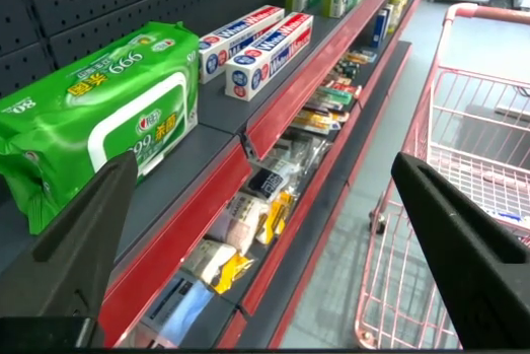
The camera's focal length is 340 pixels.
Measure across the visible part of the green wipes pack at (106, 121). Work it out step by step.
Actual size ≈ 19.1 cm
Opposite edges: (0, 175), (197, 76)
Apparent size = √((197 − 0)² + (175 − 76)²) = 220 px
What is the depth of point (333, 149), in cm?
101.5
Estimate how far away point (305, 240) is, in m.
1.216
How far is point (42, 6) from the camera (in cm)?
45.6
